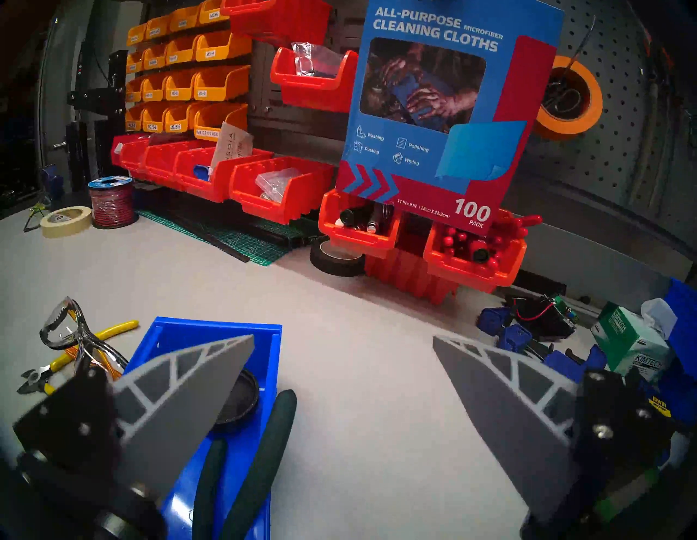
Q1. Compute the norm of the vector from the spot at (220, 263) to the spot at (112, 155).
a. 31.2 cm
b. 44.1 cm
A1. b

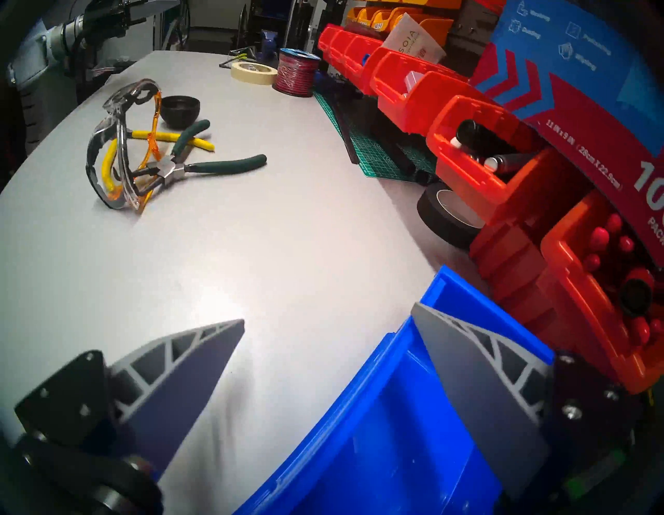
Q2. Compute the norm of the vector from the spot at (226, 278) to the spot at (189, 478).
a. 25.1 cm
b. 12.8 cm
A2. b

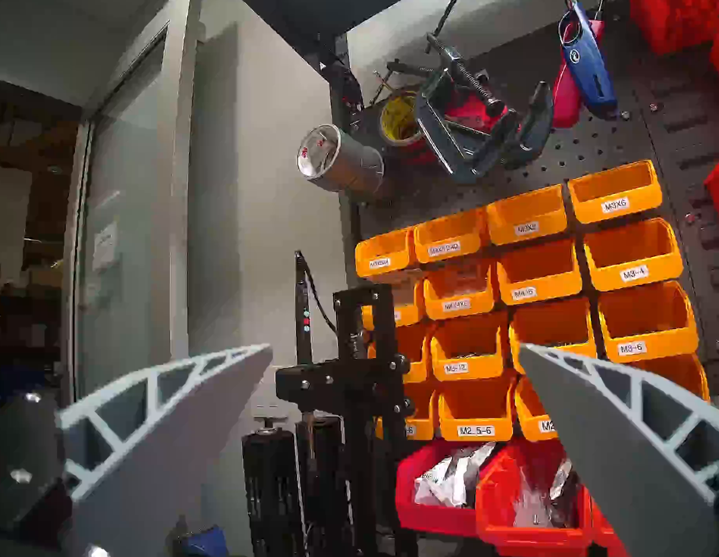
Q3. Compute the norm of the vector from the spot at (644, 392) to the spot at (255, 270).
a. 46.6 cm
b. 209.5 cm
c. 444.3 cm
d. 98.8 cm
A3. d

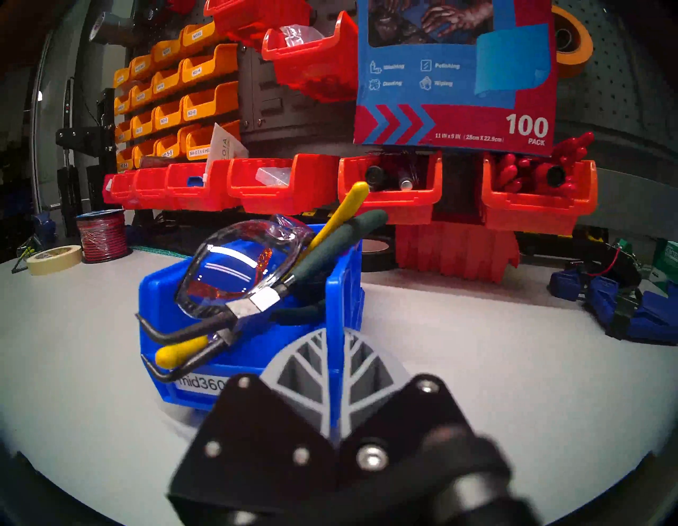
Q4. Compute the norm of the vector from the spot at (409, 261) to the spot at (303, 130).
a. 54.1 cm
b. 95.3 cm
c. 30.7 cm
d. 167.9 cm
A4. c

